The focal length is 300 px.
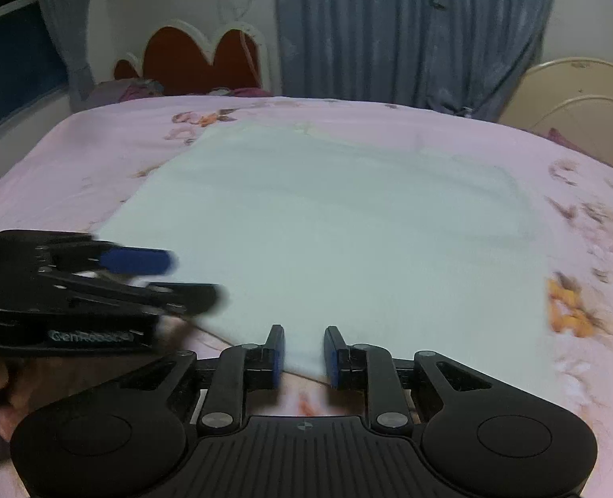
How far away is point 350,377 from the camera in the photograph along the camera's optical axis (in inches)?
3.66

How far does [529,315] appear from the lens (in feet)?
0.527

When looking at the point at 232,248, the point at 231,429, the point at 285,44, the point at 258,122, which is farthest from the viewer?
the point at 285,44

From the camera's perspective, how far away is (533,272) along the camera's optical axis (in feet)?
0.615

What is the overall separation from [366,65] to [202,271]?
56.63 inches

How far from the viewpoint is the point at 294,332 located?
154 mm

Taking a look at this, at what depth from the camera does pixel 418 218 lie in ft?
0.773

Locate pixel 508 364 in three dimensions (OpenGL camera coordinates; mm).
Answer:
(123, -68, -139)

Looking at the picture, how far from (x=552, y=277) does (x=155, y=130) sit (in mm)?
566

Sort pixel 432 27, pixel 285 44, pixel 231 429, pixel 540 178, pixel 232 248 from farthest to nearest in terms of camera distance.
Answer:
pixel 285 44 → pixel 432 27 → pixel 540 178 → pixel 232 248 → pixel 231 429

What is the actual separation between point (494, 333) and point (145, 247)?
0.269 metres

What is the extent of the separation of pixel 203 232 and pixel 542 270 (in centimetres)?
28.4

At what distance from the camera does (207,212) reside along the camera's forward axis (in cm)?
25.1

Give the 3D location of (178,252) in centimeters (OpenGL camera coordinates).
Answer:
(-10.0, -0.2, -21.8)

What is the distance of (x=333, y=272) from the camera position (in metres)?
0.199

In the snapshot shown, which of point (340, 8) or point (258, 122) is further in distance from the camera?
point (340, 8)

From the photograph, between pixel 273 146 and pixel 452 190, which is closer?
pixel 452 190

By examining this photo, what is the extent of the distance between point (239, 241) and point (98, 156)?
382 mm

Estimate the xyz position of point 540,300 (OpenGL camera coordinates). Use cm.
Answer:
(17.5, -3.6, -16.8)

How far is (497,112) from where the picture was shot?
1.109m

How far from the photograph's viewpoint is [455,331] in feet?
0.525

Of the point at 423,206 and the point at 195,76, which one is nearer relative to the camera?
the point at 423,206

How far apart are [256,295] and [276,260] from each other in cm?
3.3
